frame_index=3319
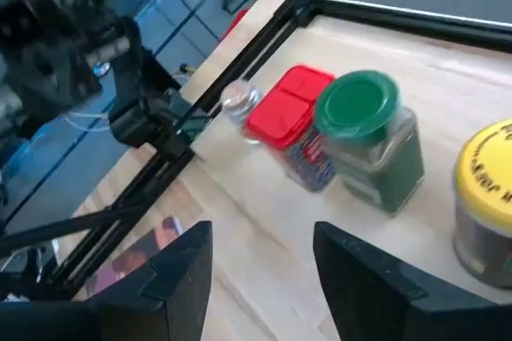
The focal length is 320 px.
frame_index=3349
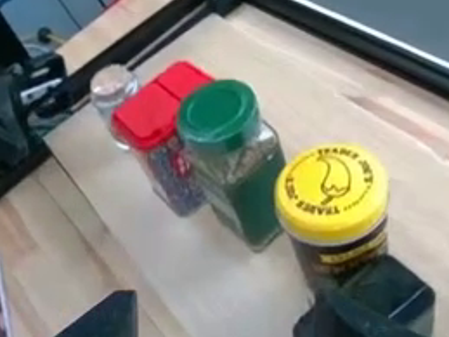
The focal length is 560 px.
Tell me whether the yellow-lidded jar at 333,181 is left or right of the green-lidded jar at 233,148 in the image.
Right
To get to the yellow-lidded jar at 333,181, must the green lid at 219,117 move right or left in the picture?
Right
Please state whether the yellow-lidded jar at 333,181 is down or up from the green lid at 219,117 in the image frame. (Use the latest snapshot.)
Down
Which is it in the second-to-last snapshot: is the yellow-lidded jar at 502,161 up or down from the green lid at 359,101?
Down
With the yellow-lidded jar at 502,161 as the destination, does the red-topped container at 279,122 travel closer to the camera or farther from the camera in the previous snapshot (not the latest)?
Closer
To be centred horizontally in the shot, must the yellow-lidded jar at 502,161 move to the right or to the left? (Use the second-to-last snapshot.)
Left
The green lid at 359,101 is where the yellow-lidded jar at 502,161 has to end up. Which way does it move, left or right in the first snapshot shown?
Left
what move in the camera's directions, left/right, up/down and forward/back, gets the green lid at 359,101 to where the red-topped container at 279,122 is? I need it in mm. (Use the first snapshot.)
Left by 37 mm / down by 2 mm / forward by 58 mm
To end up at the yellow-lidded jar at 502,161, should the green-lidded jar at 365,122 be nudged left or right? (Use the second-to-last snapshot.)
Right
